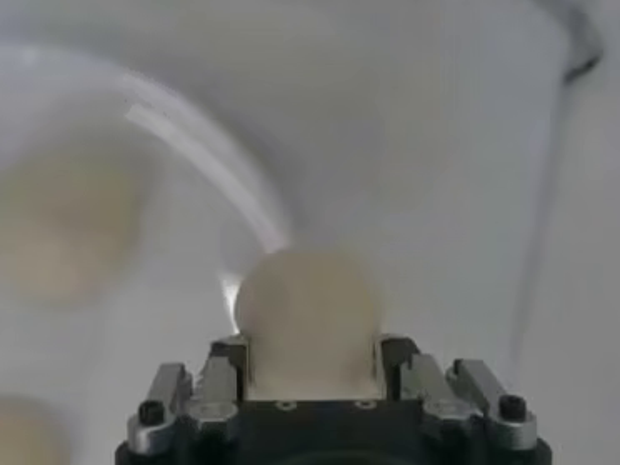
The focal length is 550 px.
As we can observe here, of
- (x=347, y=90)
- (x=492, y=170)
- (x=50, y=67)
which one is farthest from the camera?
(x=492, y=170)

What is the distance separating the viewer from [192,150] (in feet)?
1.053

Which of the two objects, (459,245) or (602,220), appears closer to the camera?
(459,245)

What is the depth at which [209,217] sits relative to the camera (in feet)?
1.103

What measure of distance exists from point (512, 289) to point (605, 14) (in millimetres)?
250

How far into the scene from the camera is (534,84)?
17.44 inches

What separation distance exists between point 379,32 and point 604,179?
0.771 feet

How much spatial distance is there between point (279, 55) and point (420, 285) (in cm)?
19.2

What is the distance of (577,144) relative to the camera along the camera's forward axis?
459 millimetres

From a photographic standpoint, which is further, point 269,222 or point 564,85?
point 564,85

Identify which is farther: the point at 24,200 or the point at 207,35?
the point at 207,35

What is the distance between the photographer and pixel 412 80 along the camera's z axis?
402mm

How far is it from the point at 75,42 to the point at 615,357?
483 millimetres

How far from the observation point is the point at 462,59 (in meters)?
0.417

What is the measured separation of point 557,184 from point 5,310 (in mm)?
410

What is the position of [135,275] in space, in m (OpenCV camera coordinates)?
(-0.105, 0.026, 0.328)

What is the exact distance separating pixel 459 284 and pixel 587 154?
0.164 meters

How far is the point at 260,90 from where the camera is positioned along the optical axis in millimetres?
360

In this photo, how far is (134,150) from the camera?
31.8cm

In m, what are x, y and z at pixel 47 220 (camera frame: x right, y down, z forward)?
(-0.151, -0.007, 0.308)

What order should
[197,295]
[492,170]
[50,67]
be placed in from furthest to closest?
[492,170], [197,295], [50,67]

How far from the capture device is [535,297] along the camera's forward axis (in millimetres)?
443

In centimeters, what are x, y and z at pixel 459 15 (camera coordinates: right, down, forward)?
(11.3, -16.4, 41.6)
